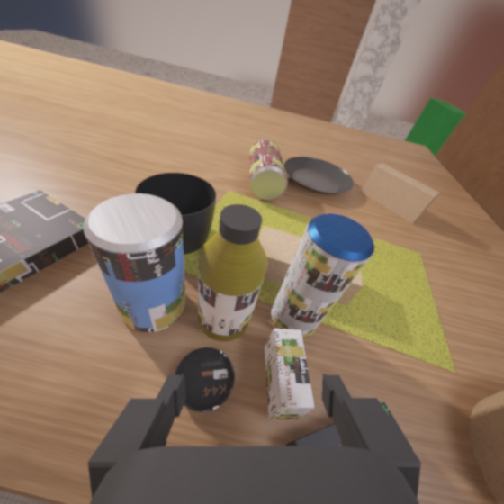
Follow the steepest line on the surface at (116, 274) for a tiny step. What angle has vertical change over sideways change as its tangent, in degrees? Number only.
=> 90
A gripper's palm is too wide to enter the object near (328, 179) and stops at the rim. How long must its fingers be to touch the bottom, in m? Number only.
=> 0.018
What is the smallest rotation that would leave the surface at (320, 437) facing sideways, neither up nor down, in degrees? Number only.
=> 90
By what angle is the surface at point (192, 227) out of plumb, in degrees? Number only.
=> 3
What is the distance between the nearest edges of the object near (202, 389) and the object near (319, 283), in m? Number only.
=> 0.063
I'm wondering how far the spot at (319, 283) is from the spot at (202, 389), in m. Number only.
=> 0.138
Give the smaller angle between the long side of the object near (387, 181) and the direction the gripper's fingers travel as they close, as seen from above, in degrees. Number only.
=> 51
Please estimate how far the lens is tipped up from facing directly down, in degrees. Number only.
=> 45
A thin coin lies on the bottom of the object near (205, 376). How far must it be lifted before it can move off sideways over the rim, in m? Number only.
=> 0.008
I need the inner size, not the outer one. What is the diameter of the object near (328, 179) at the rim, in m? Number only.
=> 0.153
